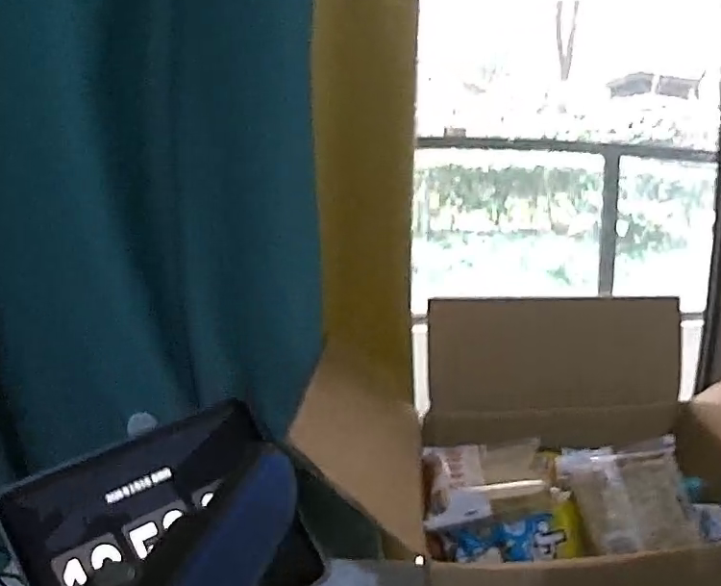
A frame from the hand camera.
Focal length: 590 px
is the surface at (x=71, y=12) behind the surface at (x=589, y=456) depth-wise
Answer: Nope
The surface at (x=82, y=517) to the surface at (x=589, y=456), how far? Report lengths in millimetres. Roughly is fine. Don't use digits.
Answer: Four hundred two millimetres
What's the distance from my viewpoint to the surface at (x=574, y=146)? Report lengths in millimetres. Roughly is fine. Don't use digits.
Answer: Five hundred ninety-three millimetres
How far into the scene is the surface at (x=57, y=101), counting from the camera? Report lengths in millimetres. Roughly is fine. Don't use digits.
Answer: Three hundred eighty-one millimetres
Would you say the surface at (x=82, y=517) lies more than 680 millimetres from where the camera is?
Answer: Nope
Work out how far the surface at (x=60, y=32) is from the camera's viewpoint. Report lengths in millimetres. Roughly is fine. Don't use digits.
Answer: Three hundred sixty-seven millimetres
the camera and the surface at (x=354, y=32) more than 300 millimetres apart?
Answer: Yep
